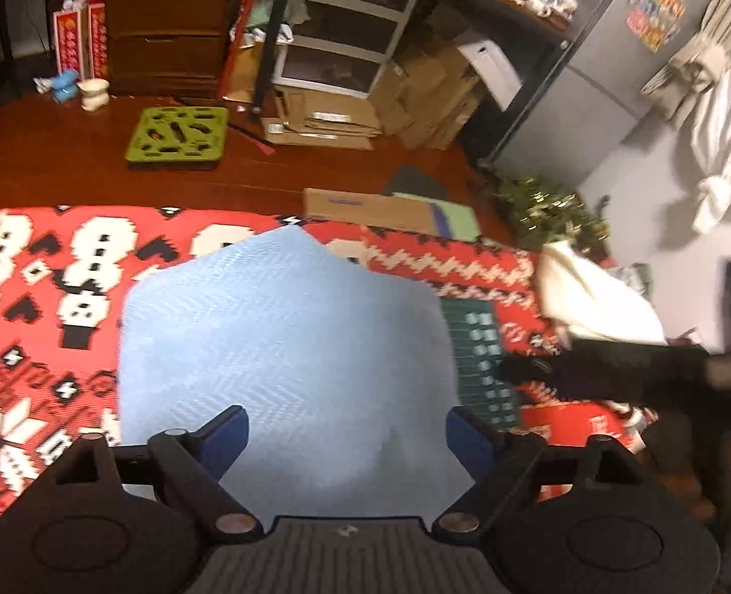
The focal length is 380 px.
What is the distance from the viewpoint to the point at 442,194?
1.339 meters

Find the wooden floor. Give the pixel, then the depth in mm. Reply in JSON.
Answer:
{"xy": [44, 163], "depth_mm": 862}

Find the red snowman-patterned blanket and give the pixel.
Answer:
[18, 295]

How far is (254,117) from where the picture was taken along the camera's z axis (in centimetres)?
120.8

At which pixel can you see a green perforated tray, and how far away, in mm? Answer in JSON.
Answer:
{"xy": [176, 135], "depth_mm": 994}

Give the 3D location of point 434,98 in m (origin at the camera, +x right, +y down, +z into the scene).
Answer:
(0.256, -0.735, 1.245)

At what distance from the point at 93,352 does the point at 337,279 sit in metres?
0.210

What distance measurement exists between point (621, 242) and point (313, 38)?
1.529 m

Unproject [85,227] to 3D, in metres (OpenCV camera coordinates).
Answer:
(-0.276, -0.075, 0.298)

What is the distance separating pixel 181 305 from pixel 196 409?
0.066m

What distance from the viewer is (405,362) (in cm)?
23.2

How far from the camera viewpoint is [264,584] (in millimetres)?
43

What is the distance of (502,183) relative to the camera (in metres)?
1.422

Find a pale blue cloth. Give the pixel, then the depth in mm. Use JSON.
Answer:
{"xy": [283, 336], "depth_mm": 214}

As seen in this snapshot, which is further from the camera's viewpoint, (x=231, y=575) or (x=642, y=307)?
(x=642, y=307)

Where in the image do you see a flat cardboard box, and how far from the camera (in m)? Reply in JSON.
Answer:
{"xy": [365, 209], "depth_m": 1.159}

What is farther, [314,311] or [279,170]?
[279,170]

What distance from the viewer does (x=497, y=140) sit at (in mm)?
1343

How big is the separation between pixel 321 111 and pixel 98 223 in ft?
3.888

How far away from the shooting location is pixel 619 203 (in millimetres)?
1368

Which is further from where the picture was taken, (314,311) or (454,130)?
(454,130)

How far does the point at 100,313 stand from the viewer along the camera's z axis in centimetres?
26.6
